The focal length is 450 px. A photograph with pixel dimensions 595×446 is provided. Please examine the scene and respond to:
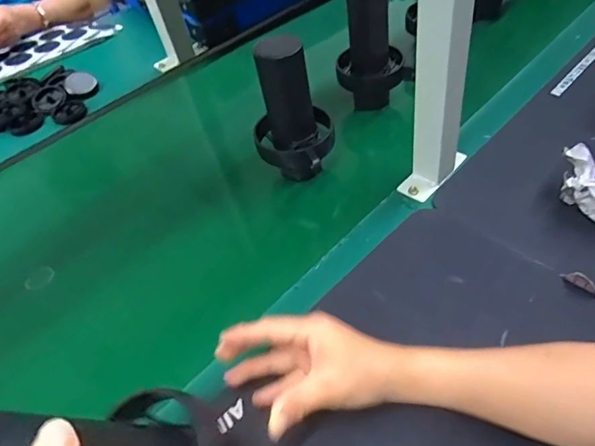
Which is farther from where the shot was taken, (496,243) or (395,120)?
(395,120)

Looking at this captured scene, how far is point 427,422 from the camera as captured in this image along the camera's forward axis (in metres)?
0.340

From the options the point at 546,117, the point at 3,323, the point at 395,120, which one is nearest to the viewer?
the point at 3,323

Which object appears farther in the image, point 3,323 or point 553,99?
point 553,99

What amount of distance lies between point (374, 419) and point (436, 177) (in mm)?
290

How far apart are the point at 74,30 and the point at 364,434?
3.021ft

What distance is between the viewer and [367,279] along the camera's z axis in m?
0.446

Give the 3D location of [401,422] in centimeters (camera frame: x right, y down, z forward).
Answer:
(8.3, 15.7, 34.6)

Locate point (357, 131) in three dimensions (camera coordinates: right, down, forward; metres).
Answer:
(0.098, -0.149, 0.720)

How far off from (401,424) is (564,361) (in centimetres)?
13.1

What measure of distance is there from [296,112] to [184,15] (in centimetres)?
42.2

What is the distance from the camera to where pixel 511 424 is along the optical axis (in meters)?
0.317

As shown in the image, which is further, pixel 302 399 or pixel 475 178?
pixel 475 178

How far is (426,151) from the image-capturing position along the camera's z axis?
19.77 inches

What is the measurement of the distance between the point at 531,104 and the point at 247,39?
0.514 m

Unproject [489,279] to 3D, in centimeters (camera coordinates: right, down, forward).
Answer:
(19.1, 5.6, 42.8)

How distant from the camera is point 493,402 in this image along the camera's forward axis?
316 mm

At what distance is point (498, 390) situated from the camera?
313mm

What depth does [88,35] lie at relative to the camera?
2.936 ft

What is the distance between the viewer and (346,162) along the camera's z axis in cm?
70.7

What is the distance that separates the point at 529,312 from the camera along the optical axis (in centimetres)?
39.8

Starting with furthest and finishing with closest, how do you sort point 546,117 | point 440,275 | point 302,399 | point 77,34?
1. point 77,34
2. point 546,117
3. point 440,275
4. point 302,399

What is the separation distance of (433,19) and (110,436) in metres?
0.390
